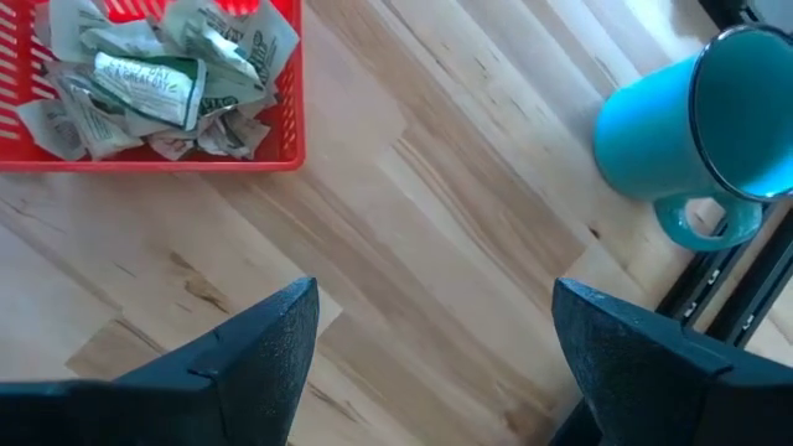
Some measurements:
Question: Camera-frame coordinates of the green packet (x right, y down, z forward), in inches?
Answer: [-5.1, -2.9, 8.3]

